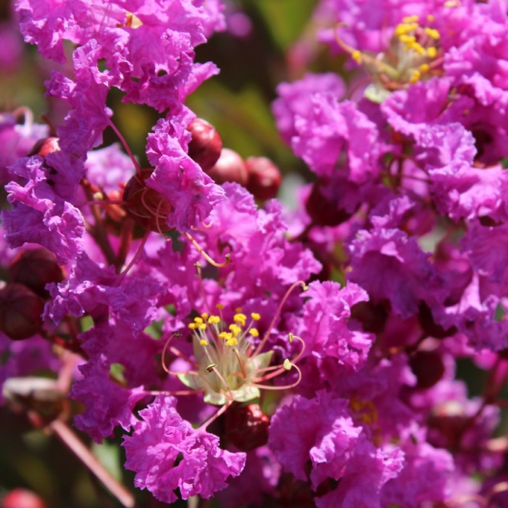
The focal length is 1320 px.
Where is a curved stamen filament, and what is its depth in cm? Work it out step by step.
Location: (277, 314)
Opposite edges: (254, 354), (298, 280)
Apparent span = sqrt((298 - 254)^2 + (354 - 280)^2) = 86 px
True span: about 1.1 cm
Depth = focal length * true span / apparent span = 1320 * 1.1 / 86 = 16.9 cm
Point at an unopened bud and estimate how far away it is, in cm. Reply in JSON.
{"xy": [36, 270], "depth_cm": 18.4}
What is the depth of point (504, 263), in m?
0.175
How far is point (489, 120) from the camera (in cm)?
18.4
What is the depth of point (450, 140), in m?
0.177
